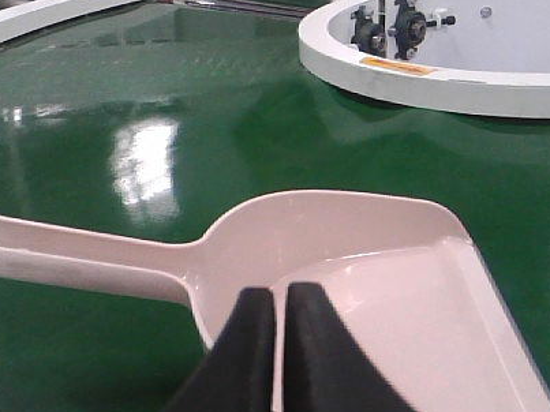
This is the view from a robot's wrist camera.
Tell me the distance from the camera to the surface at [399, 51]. 110.7 centimeters
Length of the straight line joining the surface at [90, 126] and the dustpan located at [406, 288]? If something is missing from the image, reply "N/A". 42.7 centimeters
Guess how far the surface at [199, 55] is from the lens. 94.4 centimeters
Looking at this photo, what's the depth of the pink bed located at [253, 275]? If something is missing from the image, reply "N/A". N/A
